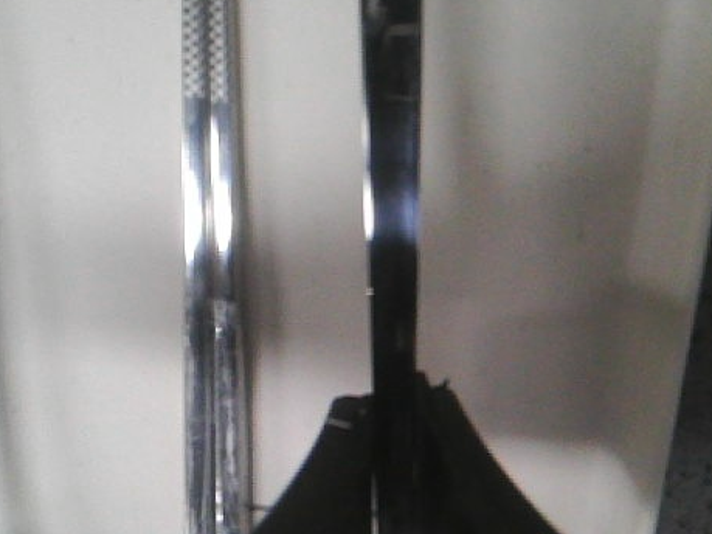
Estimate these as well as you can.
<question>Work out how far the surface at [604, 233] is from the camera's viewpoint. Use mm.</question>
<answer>about 135 millimeters</answer>
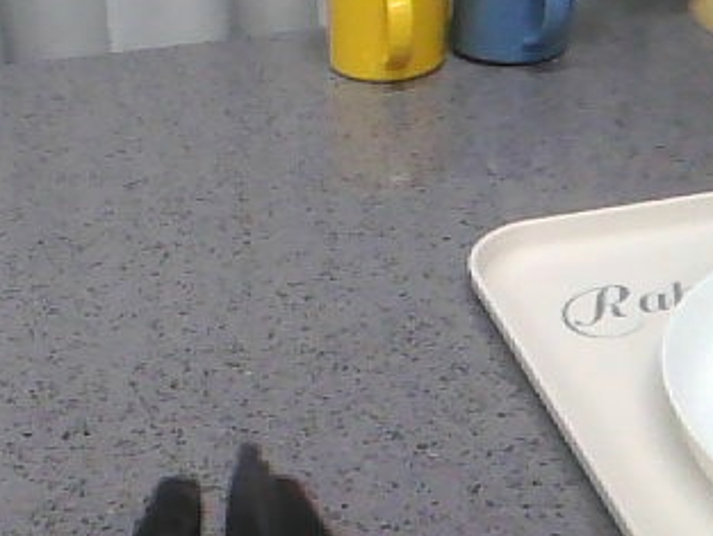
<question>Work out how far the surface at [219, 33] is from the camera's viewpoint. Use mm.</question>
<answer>about 709 millimeters</answer>
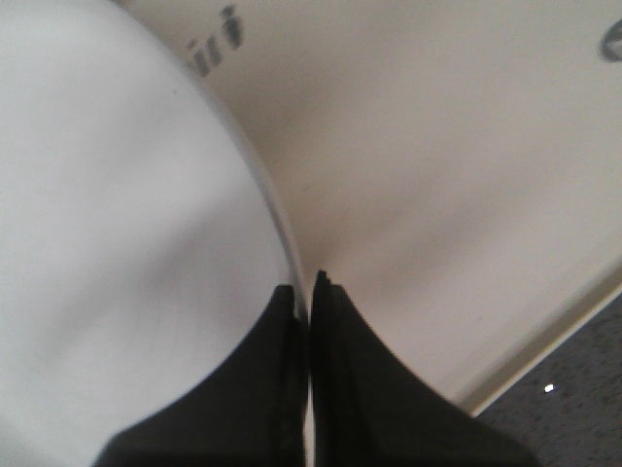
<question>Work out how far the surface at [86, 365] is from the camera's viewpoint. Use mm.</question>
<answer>about 164 millimeters</answer>
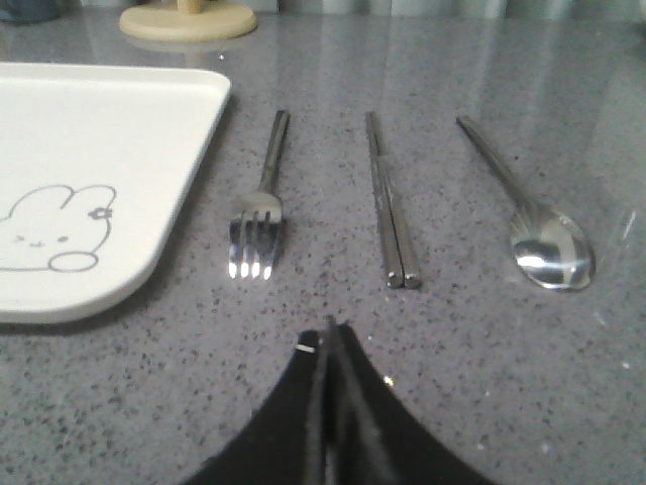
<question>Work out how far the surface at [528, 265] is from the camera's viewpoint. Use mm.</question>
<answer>about 226 millimeters</answer>
